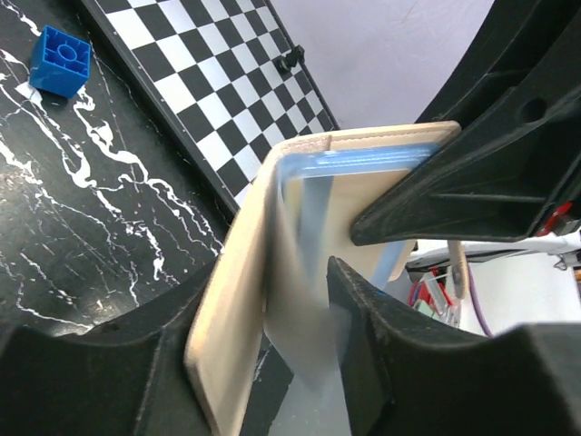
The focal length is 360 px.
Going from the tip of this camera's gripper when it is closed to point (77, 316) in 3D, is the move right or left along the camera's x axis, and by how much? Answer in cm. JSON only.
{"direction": "left", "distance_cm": 15.8}

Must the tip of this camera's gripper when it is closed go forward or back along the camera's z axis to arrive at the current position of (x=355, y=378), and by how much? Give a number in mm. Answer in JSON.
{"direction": "back", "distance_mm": 52}

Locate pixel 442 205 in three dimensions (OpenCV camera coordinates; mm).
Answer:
(69, -7, 153)

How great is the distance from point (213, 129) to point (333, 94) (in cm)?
31.9

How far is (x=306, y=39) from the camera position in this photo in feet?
1.96

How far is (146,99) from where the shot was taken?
351 mm

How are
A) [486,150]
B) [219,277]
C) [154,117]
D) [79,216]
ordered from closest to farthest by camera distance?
[219,277], [486,150], [79,216], [154,117]

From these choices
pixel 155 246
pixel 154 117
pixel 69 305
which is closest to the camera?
pixel 69 305

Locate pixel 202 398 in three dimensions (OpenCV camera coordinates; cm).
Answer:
(-2.0, 4.4, 8.7)

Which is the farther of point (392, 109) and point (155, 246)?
point (392, 109)

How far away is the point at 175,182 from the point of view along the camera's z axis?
0.37 meters

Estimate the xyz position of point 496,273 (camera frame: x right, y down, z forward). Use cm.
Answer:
(167.3, 41.7, 277.7)

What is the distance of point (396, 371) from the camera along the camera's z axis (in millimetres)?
64

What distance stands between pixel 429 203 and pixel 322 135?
57 millimetres

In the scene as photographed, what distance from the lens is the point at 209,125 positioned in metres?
0.40

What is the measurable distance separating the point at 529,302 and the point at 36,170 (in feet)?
9.72

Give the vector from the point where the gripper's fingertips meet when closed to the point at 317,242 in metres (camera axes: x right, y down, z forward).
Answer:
(0.016, -0.009, 0.004)

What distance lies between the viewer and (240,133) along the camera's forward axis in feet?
1.41

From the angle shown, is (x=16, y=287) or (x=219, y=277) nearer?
(x=219, y=277)

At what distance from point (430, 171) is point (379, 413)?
9.8 cm

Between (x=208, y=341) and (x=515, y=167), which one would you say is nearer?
(x=208, y=341)

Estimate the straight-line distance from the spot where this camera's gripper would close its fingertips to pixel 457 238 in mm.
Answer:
82

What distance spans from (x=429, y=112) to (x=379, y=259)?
0.07 m

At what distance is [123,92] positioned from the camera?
347 millimetres

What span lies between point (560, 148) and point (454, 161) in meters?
0.04

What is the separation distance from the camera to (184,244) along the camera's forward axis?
361 millimetres

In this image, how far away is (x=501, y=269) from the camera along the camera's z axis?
9.104 feet
